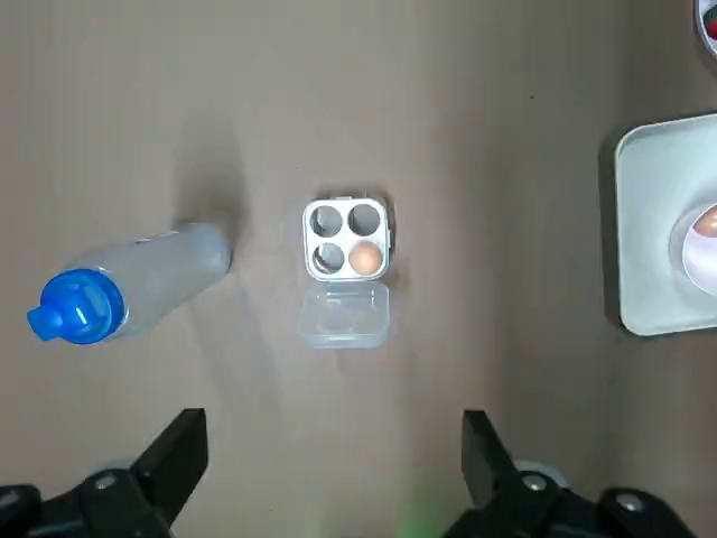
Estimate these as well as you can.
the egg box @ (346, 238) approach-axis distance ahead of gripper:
40 centimetres.
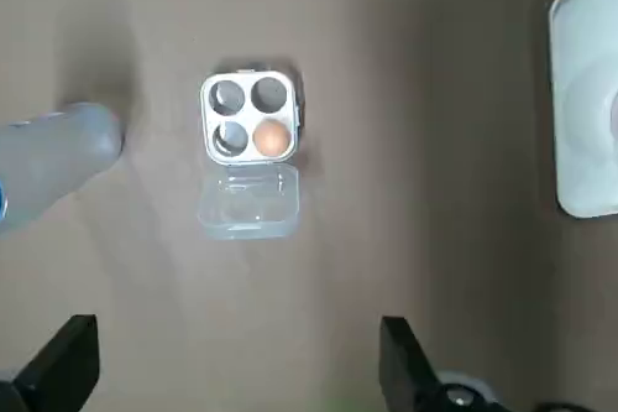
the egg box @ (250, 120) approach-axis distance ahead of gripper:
39 centimetres.
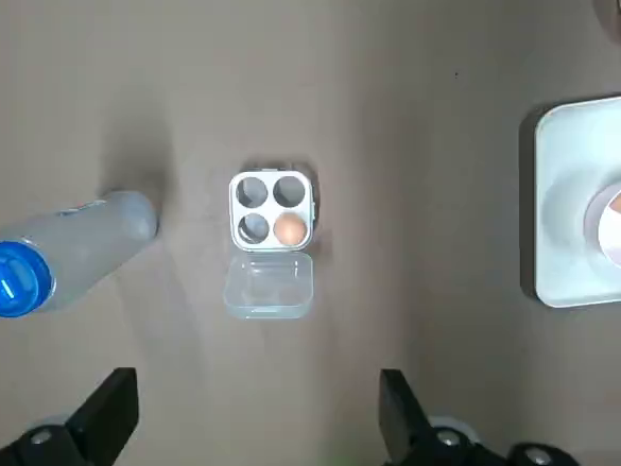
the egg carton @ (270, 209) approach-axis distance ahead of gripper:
38 centimetres.
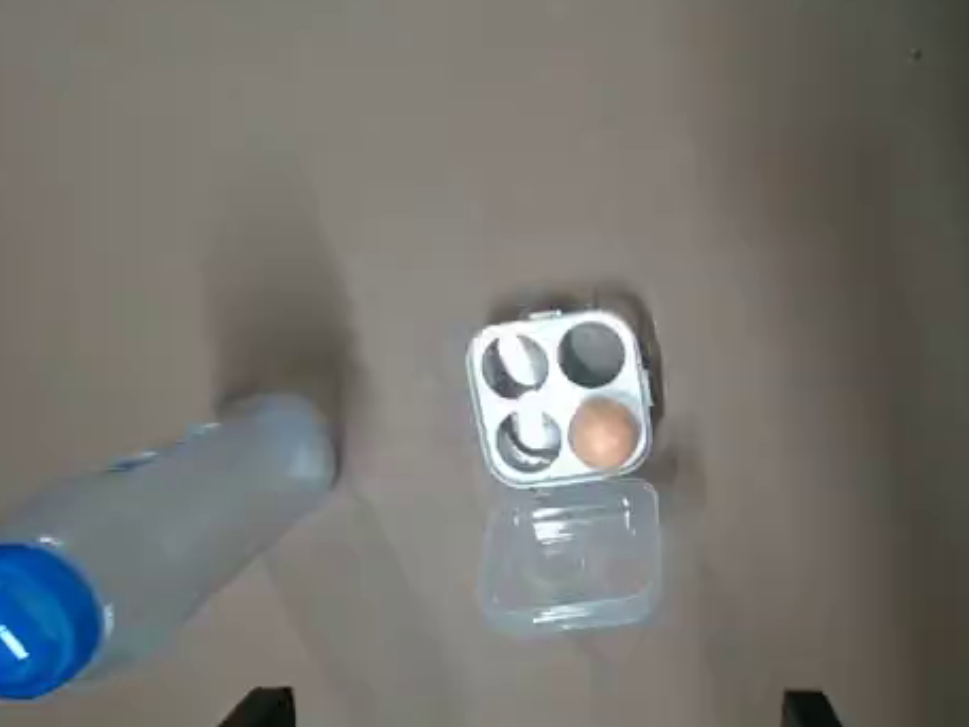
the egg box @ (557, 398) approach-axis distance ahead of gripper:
35 centimetres.
